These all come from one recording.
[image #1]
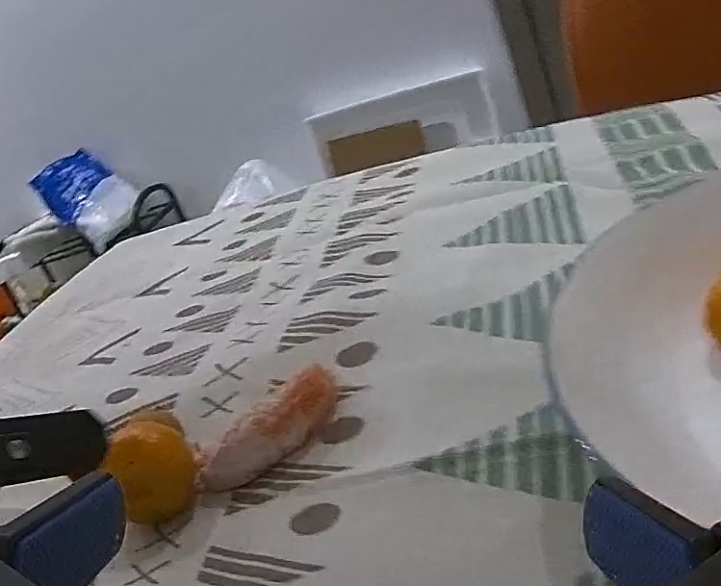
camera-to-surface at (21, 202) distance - 2152 millimeters
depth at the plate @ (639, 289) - 241 millimeters
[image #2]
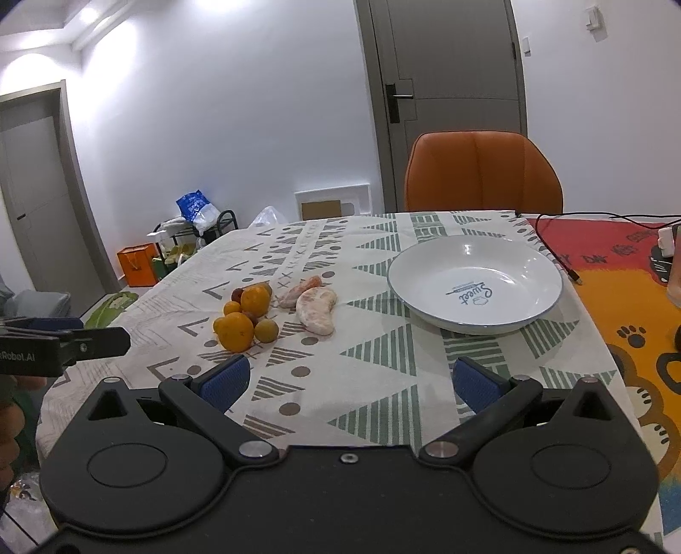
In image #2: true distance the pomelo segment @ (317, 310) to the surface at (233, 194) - 1867 millimeters
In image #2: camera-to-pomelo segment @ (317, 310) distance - 362 millimeters
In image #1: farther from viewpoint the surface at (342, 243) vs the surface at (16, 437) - the surface at (342, 243)
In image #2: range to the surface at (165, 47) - 1459 millimeters
